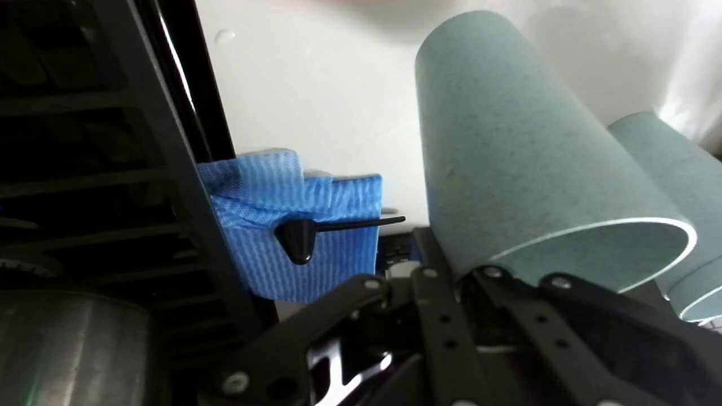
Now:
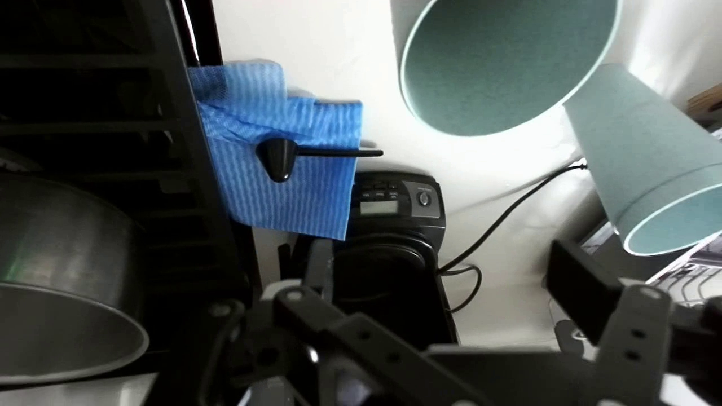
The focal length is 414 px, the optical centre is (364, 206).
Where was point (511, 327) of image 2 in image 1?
hidden
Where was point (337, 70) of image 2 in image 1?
[355, 149]
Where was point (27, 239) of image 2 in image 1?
[43, 365]
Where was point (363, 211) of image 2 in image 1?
[388, 278]
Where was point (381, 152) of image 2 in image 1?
[403, 218]
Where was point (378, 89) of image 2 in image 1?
[398, 161]
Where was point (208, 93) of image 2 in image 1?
[222, 184]
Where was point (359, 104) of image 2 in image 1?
[378, 177]
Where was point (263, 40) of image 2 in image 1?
[276, 131]
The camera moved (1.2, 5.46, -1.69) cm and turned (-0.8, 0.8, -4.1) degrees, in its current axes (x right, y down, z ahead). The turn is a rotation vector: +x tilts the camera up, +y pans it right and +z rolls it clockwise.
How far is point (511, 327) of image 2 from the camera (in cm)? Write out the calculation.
Match in image 1: hidden, so can't triangulate
Estimated depth ≈ 63.5 cm
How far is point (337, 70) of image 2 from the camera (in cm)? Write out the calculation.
Match in image 1: (355, 149)
Lens distortion: small
With the camera's turn undone = (355, 149) rotated by (0.8, -0.8, 4.1) degrees = (354, 142)
Parallax in y = 142 − 70 = 72 px
Pixels from centre = 142 − 206 = -64 px
Depth = (focal length × move down − pixels from centre × move ahead) ÷ parallax = (414 × 5.46 − (-64) × (-1.69)) ÷ 72 = (2260.44 − 108.16) ÷ 72 = 2152.28 ÷ 72 = 29.9 cm
